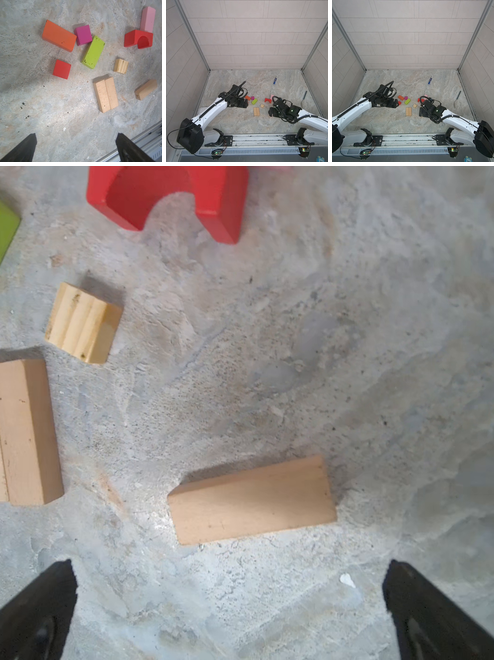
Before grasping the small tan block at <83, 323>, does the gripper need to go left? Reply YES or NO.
YES
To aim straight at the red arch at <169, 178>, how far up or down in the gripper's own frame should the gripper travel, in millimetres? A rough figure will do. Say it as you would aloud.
Up one hundred six millimetres
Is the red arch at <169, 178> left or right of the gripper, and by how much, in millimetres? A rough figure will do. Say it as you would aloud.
Left twenty-four millimetres
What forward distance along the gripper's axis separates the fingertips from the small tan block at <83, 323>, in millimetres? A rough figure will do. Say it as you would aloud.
Ninety-five millimetres
